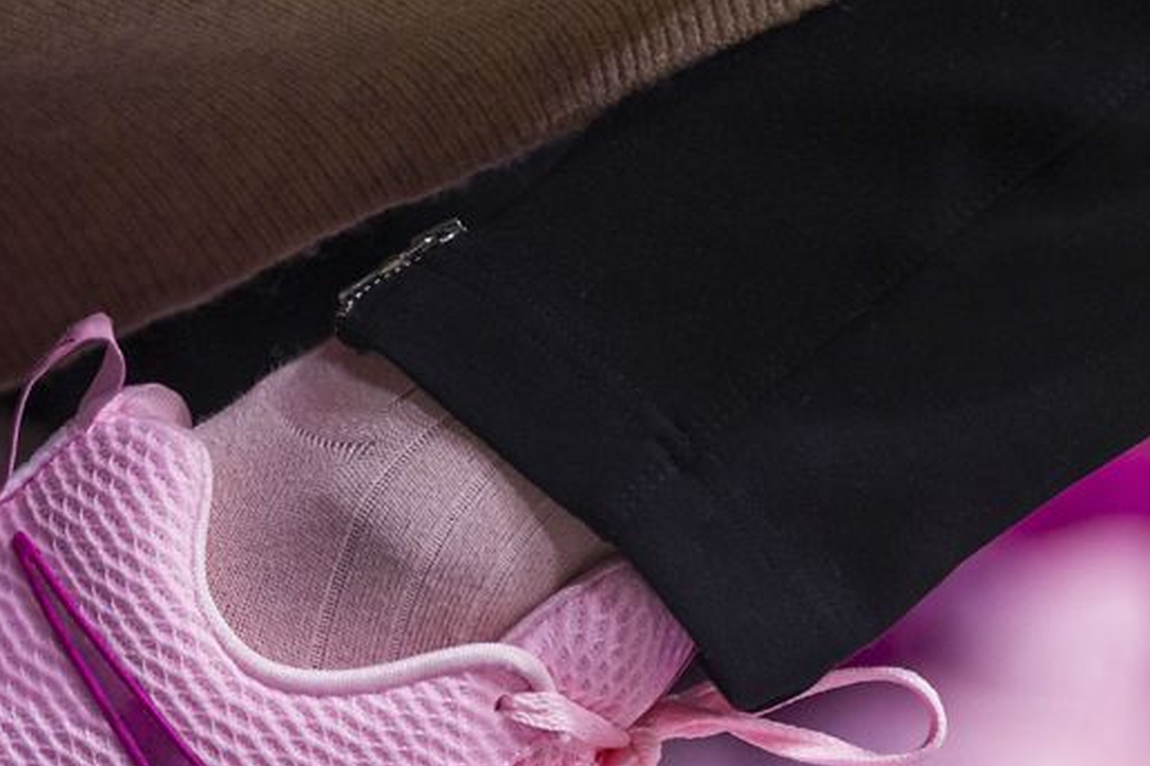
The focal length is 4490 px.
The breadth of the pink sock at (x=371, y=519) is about 74 mm.
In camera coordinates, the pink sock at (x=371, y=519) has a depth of 850 mm.
